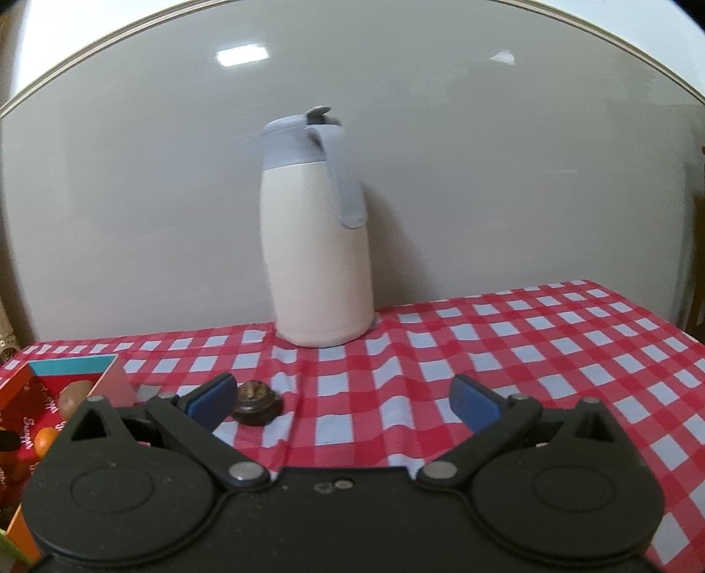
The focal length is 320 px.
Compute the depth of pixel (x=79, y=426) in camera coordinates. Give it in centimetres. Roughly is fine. 6 centimetres
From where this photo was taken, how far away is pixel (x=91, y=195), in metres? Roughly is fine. 0.41 metres
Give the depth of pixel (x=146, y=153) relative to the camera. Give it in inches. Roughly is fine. 16 inches
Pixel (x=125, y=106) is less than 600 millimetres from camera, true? yes
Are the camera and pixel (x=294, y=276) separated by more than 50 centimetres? no
